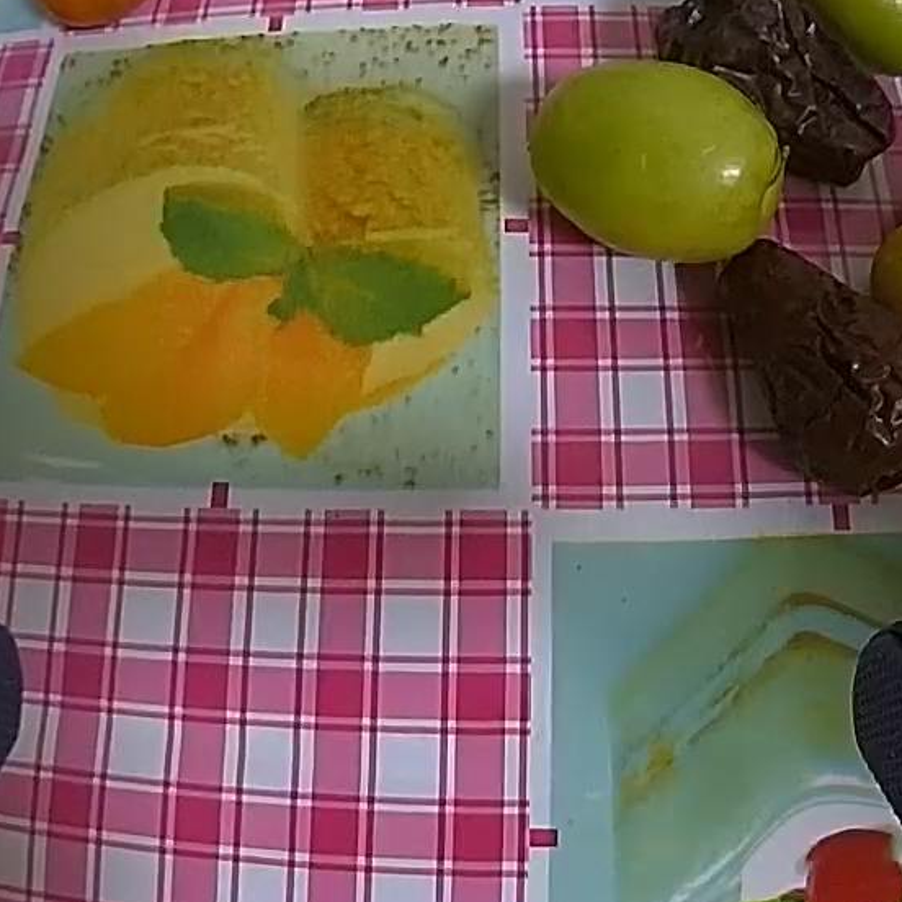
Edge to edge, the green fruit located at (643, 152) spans 0.050 meters.
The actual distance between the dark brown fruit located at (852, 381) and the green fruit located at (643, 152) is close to 0.057 meters.
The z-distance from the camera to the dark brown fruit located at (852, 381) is 0.165 meters.
